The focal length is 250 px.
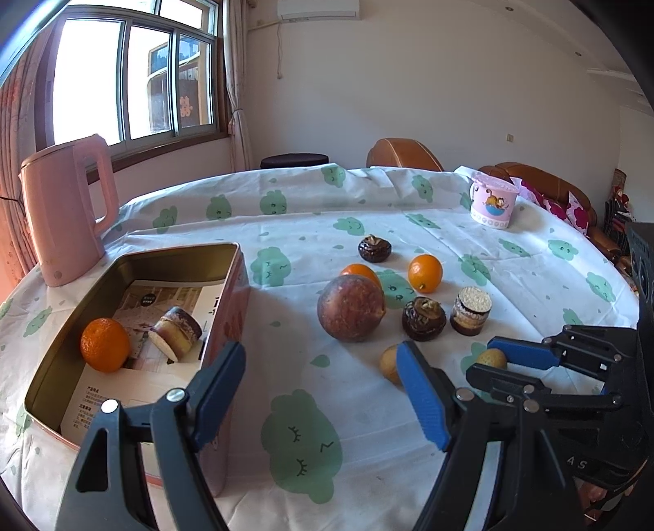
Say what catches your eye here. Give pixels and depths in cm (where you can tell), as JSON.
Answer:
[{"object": "layered cake", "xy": [180, 333], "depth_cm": 15.2}, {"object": "pink cartoon cup", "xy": [491, 204], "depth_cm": 36.2}, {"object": "pink kettle", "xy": [61, 213]}, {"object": "pink tin", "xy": [229, 294], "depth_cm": 16.9}]

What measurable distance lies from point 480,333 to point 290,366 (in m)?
0.163

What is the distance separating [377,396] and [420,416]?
70 mm

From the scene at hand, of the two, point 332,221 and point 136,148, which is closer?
point 332,221

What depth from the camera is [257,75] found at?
1823 mm

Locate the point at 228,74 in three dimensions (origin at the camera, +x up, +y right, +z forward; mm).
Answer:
(1808, -802, 1530)

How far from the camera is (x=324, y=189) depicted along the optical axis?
0.408 m

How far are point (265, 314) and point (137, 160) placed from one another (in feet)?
4.694

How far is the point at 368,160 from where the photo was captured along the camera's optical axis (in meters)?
1.968

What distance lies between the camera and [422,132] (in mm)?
2041

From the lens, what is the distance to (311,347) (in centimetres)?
17.9

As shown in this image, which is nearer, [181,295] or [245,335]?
[245,335]

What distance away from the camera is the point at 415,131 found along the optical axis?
2043mm

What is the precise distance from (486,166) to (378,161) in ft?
4.939

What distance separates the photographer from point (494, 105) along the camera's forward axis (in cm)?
166.7

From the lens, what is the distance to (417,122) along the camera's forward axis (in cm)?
198.6

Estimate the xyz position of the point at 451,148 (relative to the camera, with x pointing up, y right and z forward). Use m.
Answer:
(1.366, 1.369, 2.067)

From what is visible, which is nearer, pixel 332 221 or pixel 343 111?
pixel 332 221
